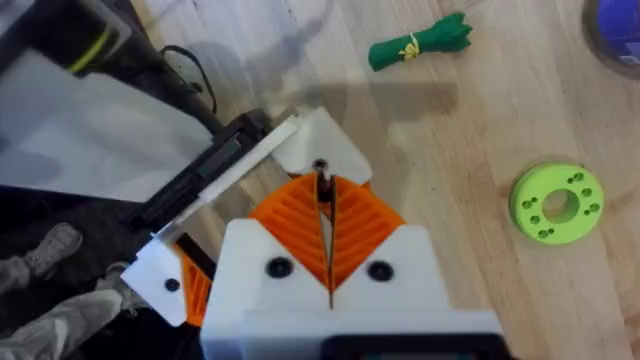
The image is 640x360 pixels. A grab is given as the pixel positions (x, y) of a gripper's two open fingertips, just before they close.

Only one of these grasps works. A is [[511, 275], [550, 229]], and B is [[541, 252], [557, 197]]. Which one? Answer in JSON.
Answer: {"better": "B", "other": "finger_hits_object"}

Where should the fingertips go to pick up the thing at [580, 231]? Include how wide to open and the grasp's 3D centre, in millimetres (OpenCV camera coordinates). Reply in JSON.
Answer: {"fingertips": [[523, 242], [549, 204]], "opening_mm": 51, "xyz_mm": [232, 54, 401]}

